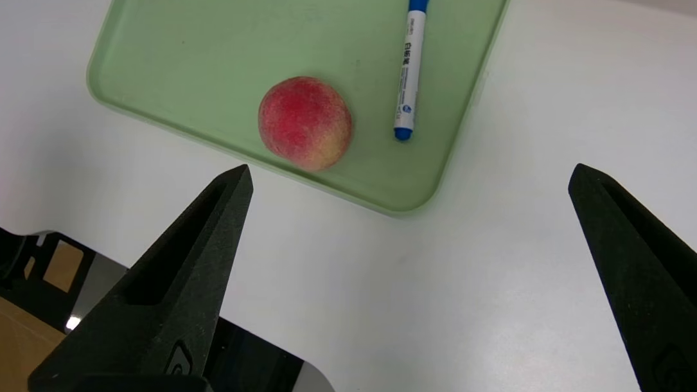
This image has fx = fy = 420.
whats closer to the camera the spot at 353,306 or the spot at 43,58
the spot at 353,306
Is the spot at 607,67 at less than 0.2 m from the camera? Reply YES or NO.
NO
How far away from the viewer does the spot at 218,98 sit?
0.408 m
Determine the additional camera distance of the spot at 193,26 over the spot at 466,5.
0.077 m
